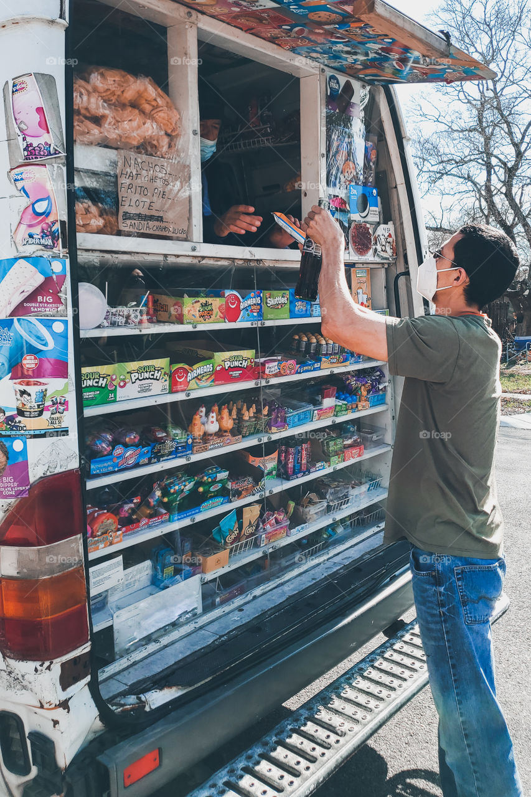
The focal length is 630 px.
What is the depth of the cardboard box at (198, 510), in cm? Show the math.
Edge pixels: (169, 519), (228, 496)
Physical size ≈ 29.4 cm
Size in the image = √((228 − 169)² + (519 − 496)²) = 63 px
Depth = focal length × physical size ÷ size in the image = 630 × 29.4 ÷ 63 = 294.0 cm
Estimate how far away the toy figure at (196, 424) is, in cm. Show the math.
Edge pixels: (198, 410), (195, 441)
Physical size ≈ 14.3 cm
Size in the image = √((198 − 195)² + (441 − 410)²) = 31 px
Depth = focal length × physical size ÷ size in the image = 630 × 14.3 ÷ 31 = 290.6 cm
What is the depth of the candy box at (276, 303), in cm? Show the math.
Edge pixels: (276, 290), (276, 319)
Physical size ≈ 15.0 cm
Size in the image = 319 − 290 = 29 px
Depth = focal length × physical size ÷ size in the image = 630 × 15.0 ÷ 29 = 325.9 cm
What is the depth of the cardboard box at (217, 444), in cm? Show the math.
Edge pixels: (192, 448), (241, 435)
Physical size ≈ 23.9 cm
Size in the image = √((241 − 192)² + (448 − 435)²) = 51 px
Depth = focal length × physical size ÷ size in the image = 630 × 23.9 ÷ 51 = 295.2 cm
